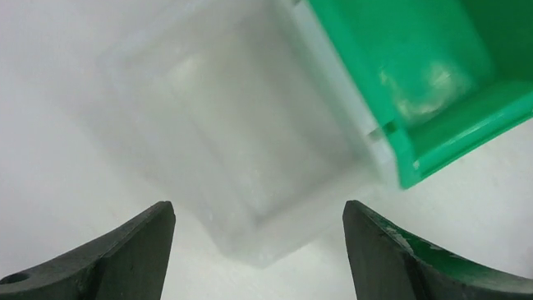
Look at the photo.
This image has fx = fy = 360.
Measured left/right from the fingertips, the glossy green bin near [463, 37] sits 15 centimeters to the right.
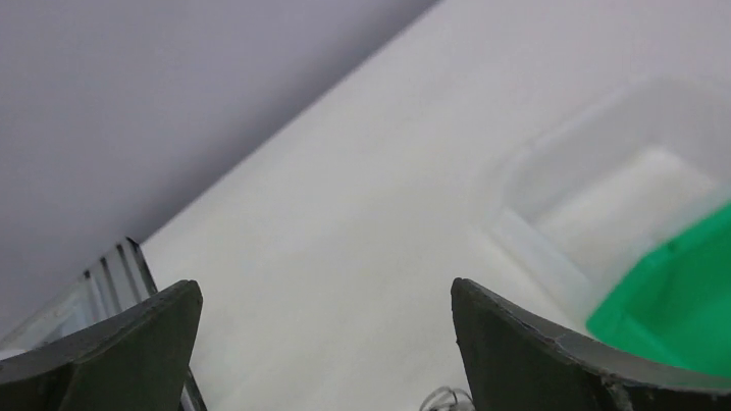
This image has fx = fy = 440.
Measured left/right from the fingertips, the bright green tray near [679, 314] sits 25 centimeters to the right.
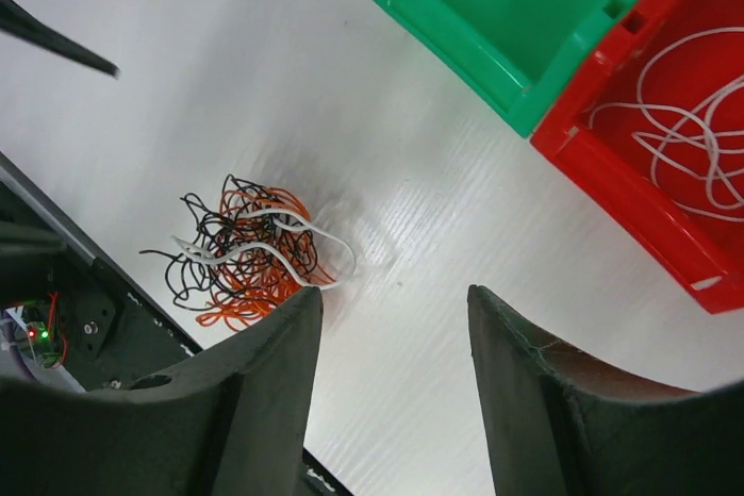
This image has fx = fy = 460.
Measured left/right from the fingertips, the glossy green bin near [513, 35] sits 7 centimeters to the right.
